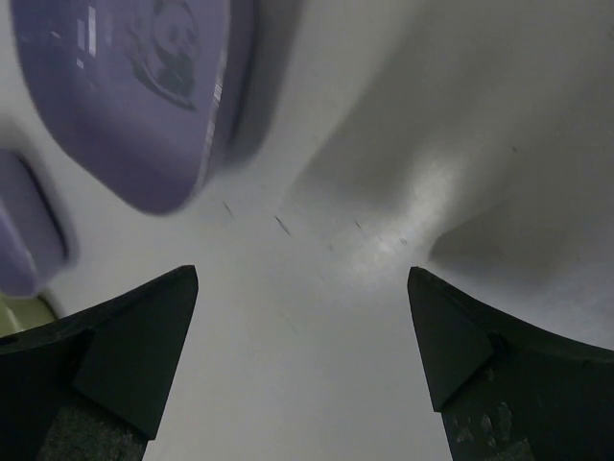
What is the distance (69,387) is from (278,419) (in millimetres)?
211

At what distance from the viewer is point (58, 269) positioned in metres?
0.346

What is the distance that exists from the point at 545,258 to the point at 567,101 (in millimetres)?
53

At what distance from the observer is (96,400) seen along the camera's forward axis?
8.2cm

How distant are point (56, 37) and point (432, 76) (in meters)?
0.201

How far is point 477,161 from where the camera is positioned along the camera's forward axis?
0.134 meters

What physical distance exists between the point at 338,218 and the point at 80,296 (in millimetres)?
321

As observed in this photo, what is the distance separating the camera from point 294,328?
0.217 meters

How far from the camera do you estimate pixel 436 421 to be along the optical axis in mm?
184

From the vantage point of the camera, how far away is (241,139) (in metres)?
0.189

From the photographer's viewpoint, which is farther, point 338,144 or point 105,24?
point 105,24

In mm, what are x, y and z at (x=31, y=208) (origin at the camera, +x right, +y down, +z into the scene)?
(-235, -16, 308)

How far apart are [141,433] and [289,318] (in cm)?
11.8

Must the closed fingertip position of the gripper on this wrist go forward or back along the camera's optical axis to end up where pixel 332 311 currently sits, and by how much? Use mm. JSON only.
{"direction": "forward", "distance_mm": 47}

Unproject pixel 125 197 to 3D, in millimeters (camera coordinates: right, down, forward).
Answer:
(-102, -16, 201)

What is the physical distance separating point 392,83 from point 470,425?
4.48 inches

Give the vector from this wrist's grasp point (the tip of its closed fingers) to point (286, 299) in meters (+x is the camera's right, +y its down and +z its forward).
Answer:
(-0.011, 0.021, 0.062)

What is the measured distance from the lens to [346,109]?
154 mm

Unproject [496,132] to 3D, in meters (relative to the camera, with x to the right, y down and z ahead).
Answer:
(0.062, -0.033, 0.127)

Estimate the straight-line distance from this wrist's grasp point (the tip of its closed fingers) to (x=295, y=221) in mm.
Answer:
45

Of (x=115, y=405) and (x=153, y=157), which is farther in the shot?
(x=153, y=157)

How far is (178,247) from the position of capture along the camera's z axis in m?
0.250

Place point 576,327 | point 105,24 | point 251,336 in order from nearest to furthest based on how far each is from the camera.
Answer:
point 576,327 < point 105,24 < point 251,336

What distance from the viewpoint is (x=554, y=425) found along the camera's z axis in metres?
0.061

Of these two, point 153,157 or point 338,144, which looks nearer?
point 338,144

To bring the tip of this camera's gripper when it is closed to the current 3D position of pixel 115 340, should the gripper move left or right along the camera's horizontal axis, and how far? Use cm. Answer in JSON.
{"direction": "left", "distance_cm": 4.2}

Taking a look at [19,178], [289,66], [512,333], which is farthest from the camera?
[19,178]
